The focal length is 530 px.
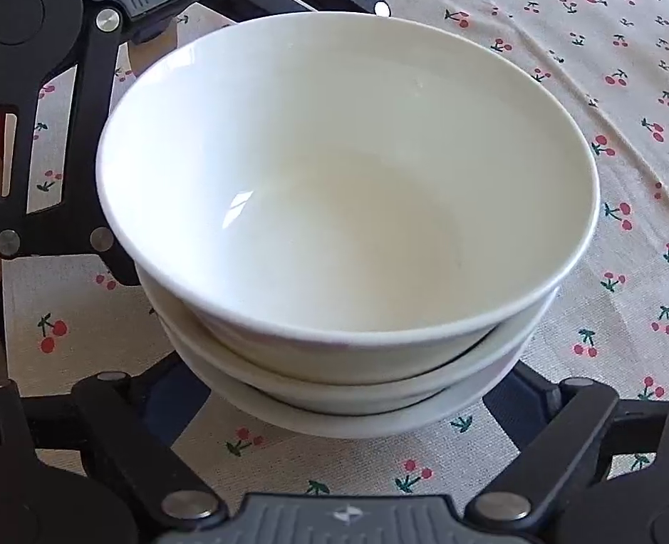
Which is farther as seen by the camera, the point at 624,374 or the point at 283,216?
the point at 624,374

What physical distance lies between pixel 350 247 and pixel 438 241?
0.076ft

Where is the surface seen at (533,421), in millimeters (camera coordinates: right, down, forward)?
(40, 31, 99)

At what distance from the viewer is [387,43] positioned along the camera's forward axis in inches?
5.42

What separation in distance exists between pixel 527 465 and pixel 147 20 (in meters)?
0.149

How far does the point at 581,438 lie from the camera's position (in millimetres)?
73

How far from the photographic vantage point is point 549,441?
73mm

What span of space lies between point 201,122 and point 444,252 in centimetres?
7.0

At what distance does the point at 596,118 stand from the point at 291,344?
242 mm

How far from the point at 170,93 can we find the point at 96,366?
11.4cm

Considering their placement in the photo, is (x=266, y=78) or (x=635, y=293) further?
(x=635, y=293)

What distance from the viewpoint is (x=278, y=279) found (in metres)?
0.130

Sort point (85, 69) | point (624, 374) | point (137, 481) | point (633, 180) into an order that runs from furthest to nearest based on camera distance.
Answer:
point (633, 180), point (624, 374), point (85, 69), point (137, 481)

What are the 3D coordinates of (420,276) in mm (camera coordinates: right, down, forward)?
(21, 1, 131)

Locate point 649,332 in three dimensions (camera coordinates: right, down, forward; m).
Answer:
(0.128, 0.027, 0.189)

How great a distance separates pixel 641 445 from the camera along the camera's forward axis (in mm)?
83

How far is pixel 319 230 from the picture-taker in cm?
14.1

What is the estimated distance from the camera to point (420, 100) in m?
0.142

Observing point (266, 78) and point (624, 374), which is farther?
point (624, 374)

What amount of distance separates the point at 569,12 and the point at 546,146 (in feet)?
0.827

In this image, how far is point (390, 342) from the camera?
0.249 ft

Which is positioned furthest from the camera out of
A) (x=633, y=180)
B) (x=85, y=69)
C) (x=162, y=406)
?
(x=633, y=180)

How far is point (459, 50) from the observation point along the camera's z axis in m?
0.133
